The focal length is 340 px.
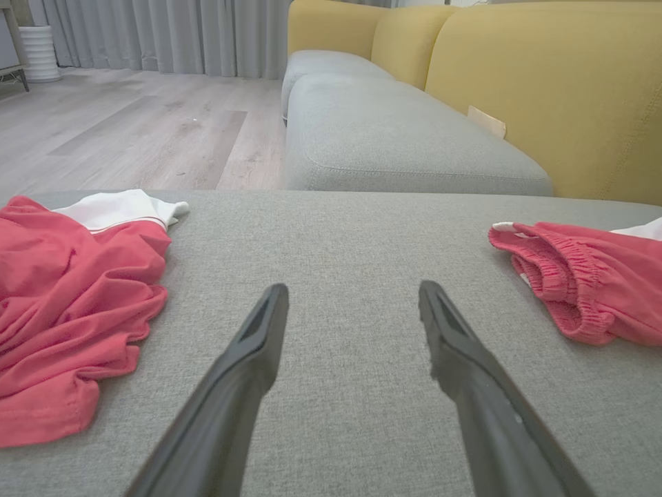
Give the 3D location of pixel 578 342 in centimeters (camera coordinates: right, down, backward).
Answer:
(18.1, 6.9, -23.0)

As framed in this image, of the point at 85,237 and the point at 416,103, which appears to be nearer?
the point at 85,237

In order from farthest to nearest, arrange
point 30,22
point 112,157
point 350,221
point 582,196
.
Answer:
point 30,22 → point 112,157 → point 582,196 → point 350,221

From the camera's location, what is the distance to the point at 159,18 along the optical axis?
3.14 meters

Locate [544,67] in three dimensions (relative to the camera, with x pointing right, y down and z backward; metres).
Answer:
(0.525, -0.448, -0.800)

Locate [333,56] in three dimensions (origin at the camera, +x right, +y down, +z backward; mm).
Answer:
(17, -1230, -2193)

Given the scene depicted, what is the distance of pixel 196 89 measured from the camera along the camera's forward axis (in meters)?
2.77

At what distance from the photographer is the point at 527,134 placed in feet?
2.78

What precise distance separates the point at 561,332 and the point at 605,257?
0.207 feet

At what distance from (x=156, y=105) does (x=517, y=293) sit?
2.54 metres

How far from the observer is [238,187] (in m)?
1.33

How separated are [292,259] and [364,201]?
0.16 metres

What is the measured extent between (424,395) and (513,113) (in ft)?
3.15

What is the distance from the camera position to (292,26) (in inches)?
100.35

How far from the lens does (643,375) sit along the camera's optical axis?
21.1cm

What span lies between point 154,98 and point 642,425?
2903 millimetres

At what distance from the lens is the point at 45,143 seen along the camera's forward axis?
1566mm

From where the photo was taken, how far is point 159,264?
0.24 metres

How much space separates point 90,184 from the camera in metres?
1.25

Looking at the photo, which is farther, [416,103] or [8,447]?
[416,103]

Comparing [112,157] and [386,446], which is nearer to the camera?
[386,446]

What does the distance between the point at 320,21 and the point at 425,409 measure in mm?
2919

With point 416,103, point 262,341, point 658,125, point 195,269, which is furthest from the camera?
point 416,103
